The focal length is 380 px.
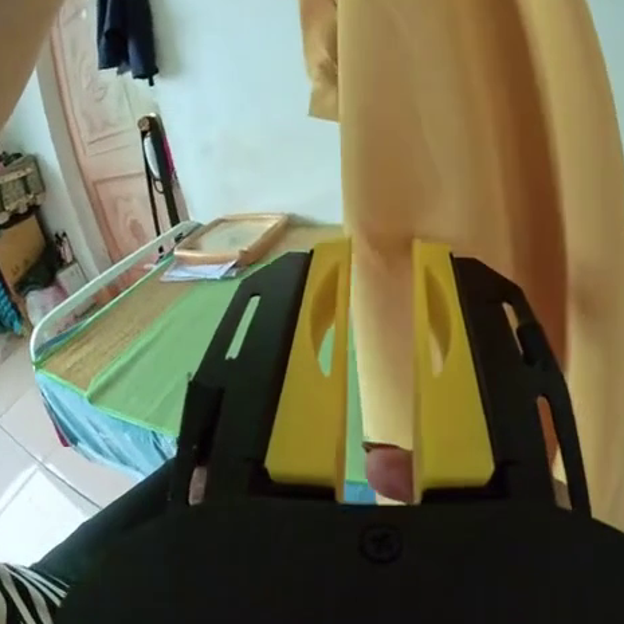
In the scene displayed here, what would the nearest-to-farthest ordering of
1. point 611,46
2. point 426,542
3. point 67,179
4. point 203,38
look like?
point 426,542 < point 611,46 < point 203,38 < point 67,179

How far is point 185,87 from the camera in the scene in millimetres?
1747

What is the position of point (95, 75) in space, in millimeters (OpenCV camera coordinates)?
(-1600, -1551, 2110)

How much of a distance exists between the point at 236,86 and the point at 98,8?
3.447 ft

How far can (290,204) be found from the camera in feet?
6.263

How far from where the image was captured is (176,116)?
1864 millimetres

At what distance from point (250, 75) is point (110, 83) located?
1.253 meters

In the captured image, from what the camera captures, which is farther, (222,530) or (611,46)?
(611,46)

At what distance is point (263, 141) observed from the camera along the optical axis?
5.768 feet

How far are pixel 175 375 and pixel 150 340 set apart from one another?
26.4 centimetres

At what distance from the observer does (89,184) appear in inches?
109.94

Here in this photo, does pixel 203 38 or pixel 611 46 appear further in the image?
pixel 203 38

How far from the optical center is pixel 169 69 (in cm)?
171.6

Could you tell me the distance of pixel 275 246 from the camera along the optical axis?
177.1 centimetres

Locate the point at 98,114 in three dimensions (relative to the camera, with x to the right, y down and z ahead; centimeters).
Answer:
(-161.6, -134.0, 229.8)

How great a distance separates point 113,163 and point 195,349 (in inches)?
80.98

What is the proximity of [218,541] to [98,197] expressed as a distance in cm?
342.0

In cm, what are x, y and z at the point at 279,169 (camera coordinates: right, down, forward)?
(-17.8, -70.9, 181.3)

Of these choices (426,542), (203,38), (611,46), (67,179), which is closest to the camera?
(426,542)

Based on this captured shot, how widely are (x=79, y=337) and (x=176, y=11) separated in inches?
64.50

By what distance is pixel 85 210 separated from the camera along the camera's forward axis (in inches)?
114.79

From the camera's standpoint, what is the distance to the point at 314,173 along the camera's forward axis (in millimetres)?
1756

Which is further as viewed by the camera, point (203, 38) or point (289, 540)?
point (203, 38)
